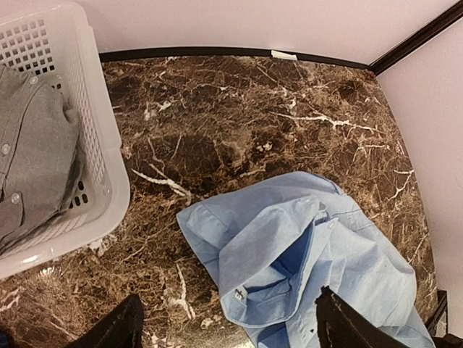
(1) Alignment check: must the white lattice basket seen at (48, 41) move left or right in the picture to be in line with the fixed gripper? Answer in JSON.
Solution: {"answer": "right"}
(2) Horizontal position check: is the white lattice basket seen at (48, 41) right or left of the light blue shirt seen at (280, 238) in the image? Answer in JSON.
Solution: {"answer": "left"}
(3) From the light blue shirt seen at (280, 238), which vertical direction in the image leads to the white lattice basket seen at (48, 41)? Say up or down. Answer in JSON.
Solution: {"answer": "up"}
